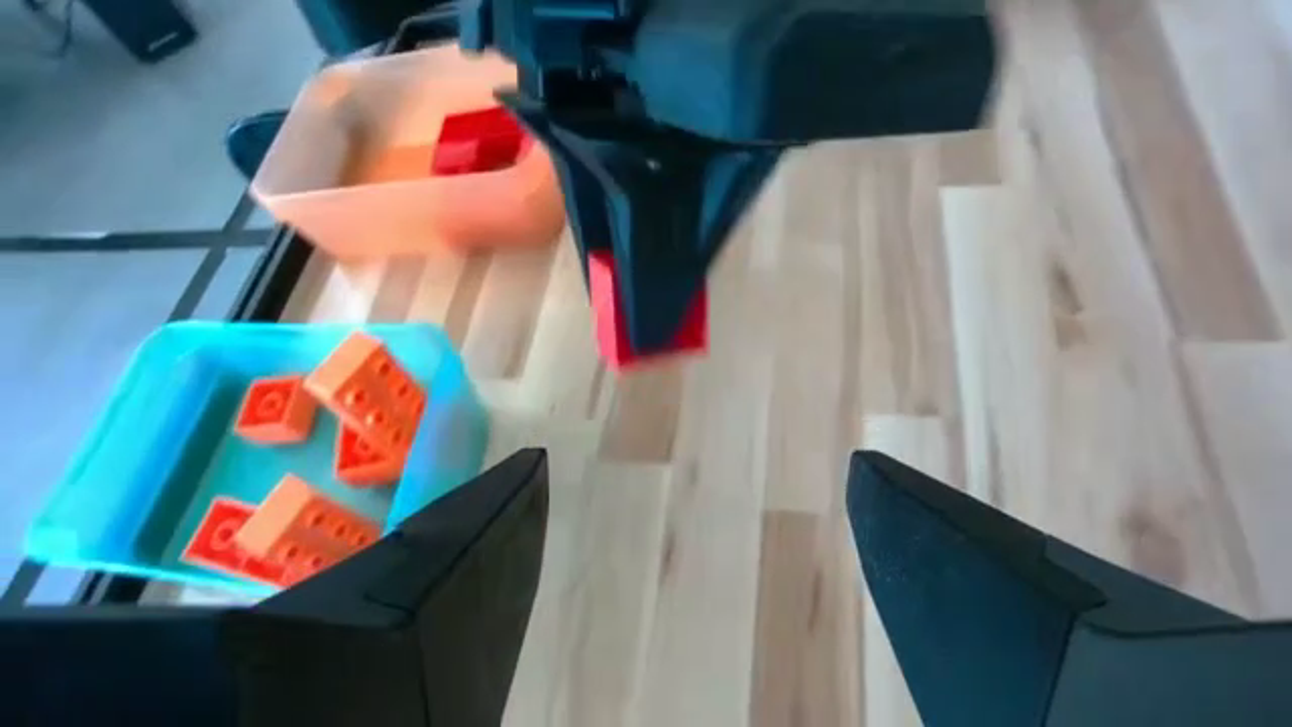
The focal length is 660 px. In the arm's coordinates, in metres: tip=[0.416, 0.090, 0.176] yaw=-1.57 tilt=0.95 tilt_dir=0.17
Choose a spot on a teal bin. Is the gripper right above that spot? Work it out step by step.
Teal bin: pixel (164, 457)
Going straight down, the gripper lands at: (785, 668)
Gap right in the image ≈ -0.316 m
Gap up in the image ≈ 0.111 m
Image right, in the arm's axes = (cos(yaw), sin(yaw)) = (cos(-1.57), sin(-1.57)) = (0.001, -1.000)
Image up, in the arm's axes = (-sin(yaw), cos(yaw)) = (1.000, 0.001)
Move = gap right × image right + gap up × image up = -0.316 × (0.001, -1.000) + 0.111 × (1.000, 0.001) = (0.111, 0.316) m
Target = tip + move = (0.416, 0.090) + (0.111, 0.316) = (0.527, 0.406) m
Distance to move = √(0.111² + 0.316²) = 0.335 m
Lined up (within 0.02 m)? 0.335 ≥ 0.02, so no
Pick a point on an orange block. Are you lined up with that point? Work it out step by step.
Orange block: pixel (275, 414)
Going straight down, the gripper lands at: (785, 668)
Gap right in the image ≈ -0.258 m
Gap up in the image ≈ 0.133 m
Image right, in the arm's axes = (cos(yaw), sin(yaw)) = (cos(-1.57), sin(-1.57)) = (0.001, -1.000)
Image up, in the arm's axes = (-sin(yaw), cos(yaw)) = (1.000, 0.001)
Move = gap right × image right + gap up × image up = -0.258 × (0.001, -1.000) + 0.133 × (1.000, 0.001) = (0.133, 0.258) m
Target = tip + move = (0.416, 0.090) + (0.133, 0.258) = (0.549, 0.348) m
Distance to move = √(0.133² + 0.258²) = 0.290 m
Lined up (within 0.02 m)? 0.290 ≥ 0.02, so no
